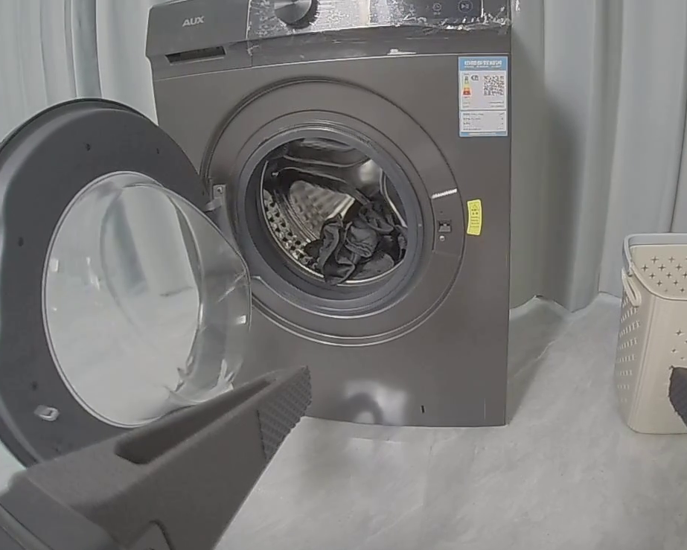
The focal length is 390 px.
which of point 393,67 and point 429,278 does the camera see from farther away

point 429,278

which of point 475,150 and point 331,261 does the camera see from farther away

point 331,261

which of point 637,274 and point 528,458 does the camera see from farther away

point 528,458

